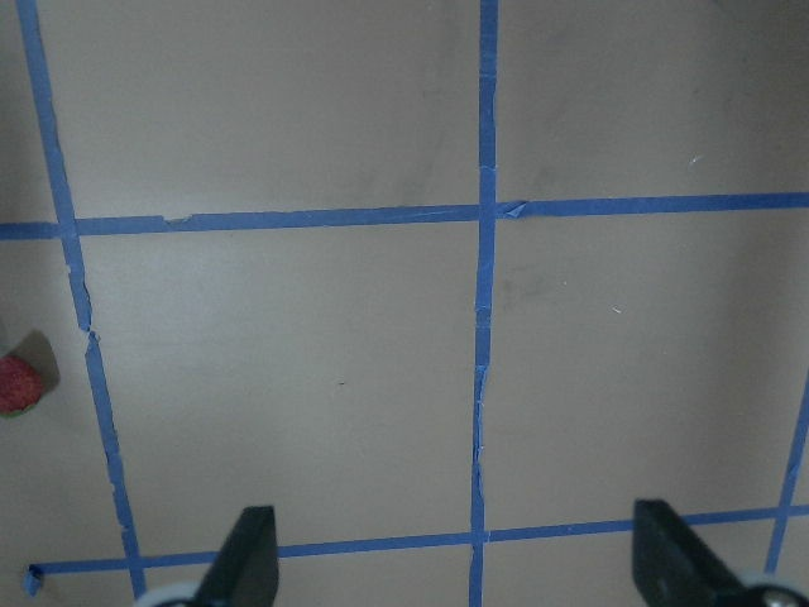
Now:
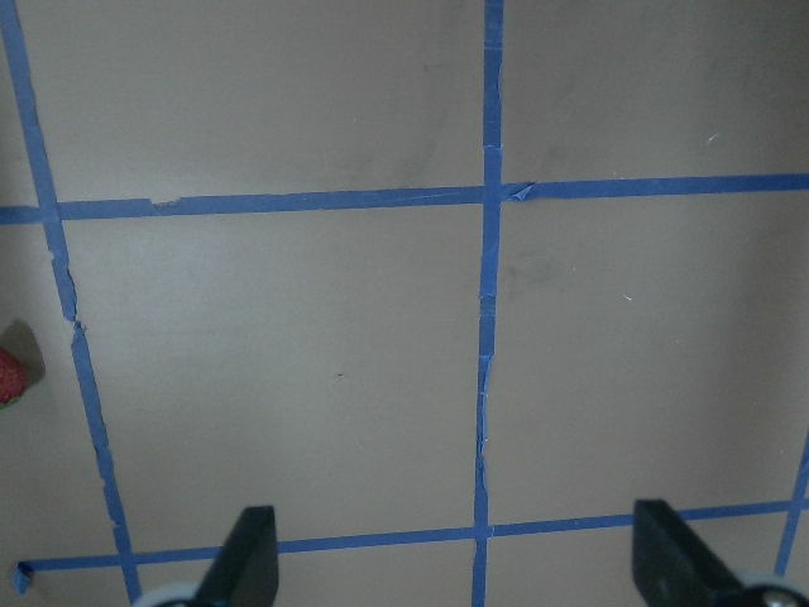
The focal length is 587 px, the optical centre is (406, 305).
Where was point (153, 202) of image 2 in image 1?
[166, 219]
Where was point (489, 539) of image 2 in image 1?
[486, 544]
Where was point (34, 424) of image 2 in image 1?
[48, 430]
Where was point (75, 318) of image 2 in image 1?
[89, 328]
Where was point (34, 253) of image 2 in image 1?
[52, 267]
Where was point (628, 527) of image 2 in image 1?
[624, 532]
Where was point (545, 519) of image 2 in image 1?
[539, 525]
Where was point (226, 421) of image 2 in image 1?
[232, 428]
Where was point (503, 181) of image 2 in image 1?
[498, 200]
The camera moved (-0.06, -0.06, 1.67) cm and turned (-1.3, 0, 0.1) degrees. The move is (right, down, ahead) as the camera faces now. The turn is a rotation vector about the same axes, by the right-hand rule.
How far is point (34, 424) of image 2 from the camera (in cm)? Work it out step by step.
Match in image 1: (48, 430)
Lens distortion: small
Corrected for the turn = (48, 430) rotated by (1.3, 0, -0.1) degrees = (50, 417)
Parallax in x = 50 - 34 = 16 px
Pixels from centre = 50 - 406 = -356 px
Depth = (focal length * move right - pixels from centre * move ahead) / parallax = (587 * (-0.06) - (-356) * 1.67) / 16 = (-35.22 - (-594.52)) / 16 = 559.3 / 16 = 35.0 cm
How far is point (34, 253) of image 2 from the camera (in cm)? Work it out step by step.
Match in image 1: (52, 267)
Lens distortion: small
Corrected for the turn = (52, 267) rotated by (1.3, 0, -0.1) degrees = (51, 254)
Parallax in x = 51 - 34 = 17 px
Pixels from centre = 51 - 406 = -355 px
Depth = (focal length * move right - pixels from centre * move ahead) / parallax = (587 * (-0.06) - (-355) * 1.67) / 17 = (-35.22 - (-592.85)) / 17 = 557.63 / 17 = 32.8 cm
